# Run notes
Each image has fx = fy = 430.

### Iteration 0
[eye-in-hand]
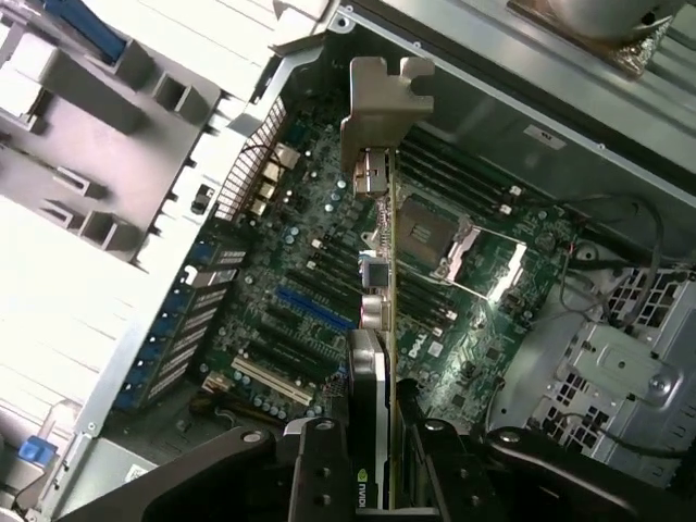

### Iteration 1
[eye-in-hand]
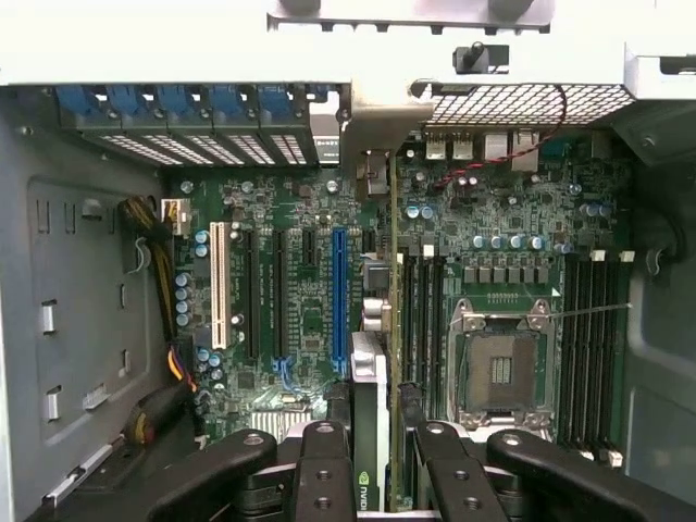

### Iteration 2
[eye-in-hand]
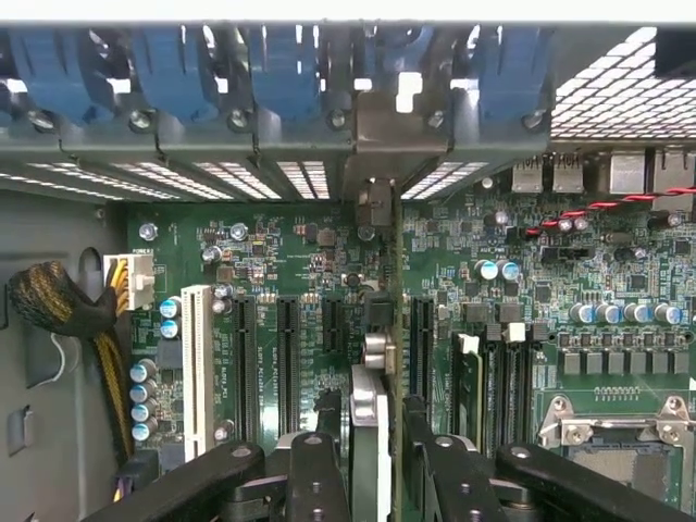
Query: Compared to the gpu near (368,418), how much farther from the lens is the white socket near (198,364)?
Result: 2 inches
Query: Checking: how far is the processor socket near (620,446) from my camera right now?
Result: 8 inches
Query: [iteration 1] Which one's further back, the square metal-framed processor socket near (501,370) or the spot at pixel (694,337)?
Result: the square metal-framed processor socket near (501,370)
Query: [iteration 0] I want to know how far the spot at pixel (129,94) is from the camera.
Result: 17 inches
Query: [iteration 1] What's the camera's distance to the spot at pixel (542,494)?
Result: 4 inches
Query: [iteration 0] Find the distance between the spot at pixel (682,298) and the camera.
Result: 14 inches
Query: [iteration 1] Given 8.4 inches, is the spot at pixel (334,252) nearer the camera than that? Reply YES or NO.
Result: NO
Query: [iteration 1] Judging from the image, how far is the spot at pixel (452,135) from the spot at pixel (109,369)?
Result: 10 inches
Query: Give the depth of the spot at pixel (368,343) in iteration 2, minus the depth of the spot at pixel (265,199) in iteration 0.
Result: -10 inches
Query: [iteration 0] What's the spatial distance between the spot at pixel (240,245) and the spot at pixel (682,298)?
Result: 15 inches
